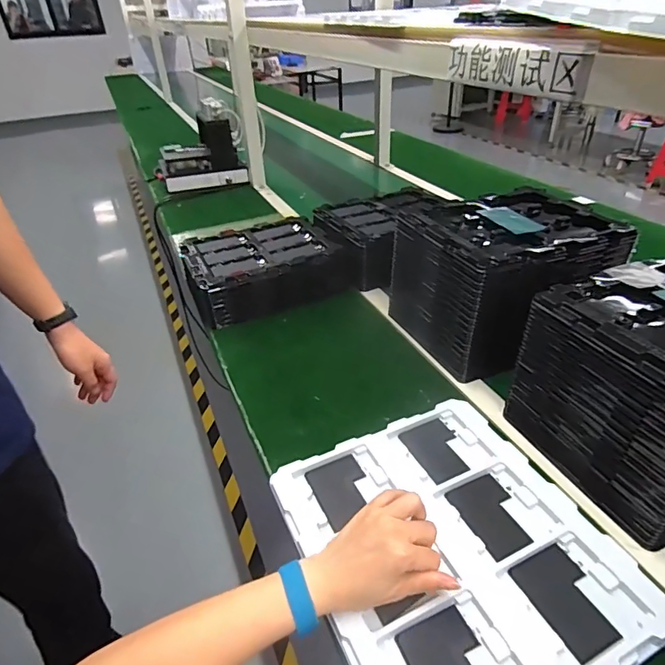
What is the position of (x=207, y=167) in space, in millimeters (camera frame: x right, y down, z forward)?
(-392, -516, 1464)

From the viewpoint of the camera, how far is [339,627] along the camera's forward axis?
402mm

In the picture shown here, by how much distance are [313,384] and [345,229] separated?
0.36 m

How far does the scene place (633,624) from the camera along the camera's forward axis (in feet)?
1.30

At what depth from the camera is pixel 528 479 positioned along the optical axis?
51.9 centimetres

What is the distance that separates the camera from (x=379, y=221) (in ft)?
3.08

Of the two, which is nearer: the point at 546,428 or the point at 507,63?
the point at 507,63

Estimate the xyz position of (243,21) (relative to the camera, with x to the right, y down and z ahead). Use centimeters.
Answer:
(-23.1, -80.6, 122.1)

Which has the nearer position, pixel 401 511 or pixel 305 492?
pixel 401 511

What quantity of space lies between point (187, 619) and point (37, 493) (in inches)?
18.24

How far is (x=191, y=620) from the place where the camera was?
377 millimetres

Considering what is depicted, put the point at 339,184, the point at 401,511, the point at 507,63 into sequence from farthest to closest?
the point at 339,184 → the point at 507,63 → the point at 401,511

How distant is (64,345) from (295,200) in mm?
895

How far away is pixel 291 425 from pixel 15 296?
1.448 feet

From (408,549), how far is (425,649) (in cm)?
8.4

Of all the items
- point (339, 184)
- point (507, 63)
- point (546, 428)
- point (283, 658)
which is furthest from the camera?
point (339, 184)

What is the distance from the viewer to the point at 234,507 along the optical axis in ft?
4.49

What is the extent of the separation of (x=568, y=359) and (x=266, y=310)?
0.53m

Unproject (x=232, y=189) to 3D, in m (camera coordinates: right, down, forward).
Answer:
(-0.302, -0.430, 1.405)

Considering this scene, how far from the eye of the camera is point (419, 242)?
67.7 centimetres

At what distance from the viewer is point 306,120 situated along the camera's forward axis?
1962mm

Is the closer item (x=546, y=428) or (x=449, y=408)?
(x=546, y=428)

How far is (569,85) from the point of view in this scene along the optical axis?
43.4cm
